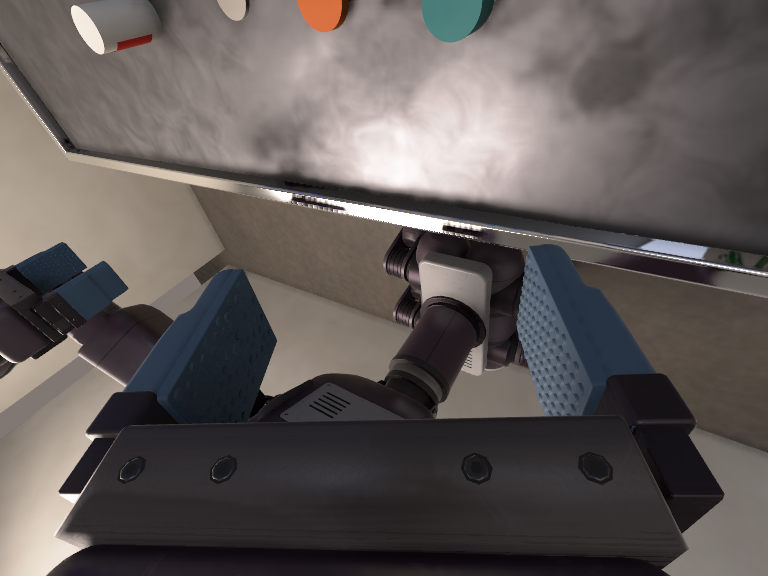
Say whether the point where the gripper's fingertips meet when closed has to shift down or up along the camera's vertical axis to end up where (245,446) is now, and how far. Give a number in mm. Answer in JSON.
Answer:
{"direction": "down", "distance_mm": 25}

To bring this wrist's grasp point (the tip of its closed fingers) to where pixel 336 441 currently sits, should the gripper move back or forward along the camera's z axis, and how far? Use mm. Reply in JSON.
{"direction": "back", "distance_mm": 67}

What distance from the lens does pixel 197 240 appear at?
8.906 feet

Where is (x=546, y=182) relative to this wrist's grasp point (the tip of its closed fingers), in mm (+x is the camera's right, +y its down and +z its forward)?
(171, -116, 250)

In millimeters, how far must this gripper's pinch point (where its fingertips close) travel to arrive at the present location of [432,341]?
770

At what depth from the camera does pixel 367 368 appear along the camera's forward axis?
2.06 metres

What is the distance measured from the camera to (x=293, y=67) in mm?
456

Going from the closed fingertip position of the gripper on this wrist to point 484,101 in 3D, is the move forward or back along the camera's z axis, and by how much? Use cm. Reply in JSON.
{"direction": "forward", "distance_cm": 23.1}

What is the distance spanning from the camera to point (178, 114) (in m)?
0.65

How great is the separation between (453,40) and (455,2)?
0.086 ft

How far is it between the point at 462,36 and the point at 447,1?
0.03 m

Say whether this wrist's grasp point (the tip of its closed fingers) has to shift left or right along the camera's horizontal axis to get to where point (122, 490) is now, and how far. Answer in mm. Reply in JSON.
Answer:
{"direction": "left", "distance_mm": 46}

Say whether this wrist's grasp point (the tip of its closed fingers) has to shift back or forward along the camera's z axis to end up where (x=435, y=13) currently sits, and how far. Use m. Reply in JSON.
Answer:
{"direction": "forward", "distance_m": 0.178}

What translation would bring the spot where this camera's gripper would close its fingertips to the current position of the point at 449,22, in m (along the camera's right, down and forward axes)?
(0.055, -0.231, 0.177)

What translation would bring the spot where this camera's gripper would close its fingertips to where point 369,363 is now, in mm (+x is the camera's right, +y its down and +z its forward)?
(-85, 433, 1955)

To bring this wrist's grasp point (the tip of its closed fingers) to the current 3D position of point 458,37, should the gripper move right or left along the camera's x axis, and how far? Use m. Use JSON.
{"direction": "right", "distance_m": 0.064}

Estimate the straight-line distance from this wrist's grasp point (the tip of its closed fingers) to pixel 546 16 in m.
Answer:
0.31

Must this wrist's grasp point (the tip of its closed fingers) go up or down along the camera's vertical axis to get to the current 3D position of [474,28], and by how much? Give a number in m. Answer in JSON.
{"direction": "up", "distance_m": 0.224}

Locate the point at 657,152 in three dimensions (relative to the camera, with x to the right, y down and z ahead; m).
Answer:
(0.239, -0.118, 0.314)

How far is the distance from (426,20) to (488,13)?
0.05m
